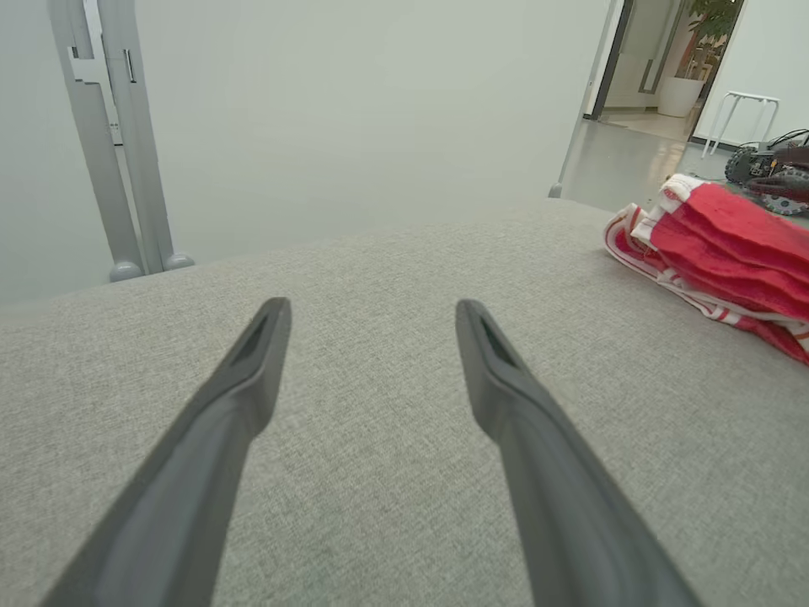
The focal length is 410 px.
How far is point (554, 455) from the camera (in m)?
0.066
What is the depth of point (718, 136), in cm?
287.5
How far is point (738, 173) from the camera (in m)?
2.135
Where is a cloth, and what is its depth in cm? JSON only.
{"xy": [770, 281], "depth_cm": 25.6}
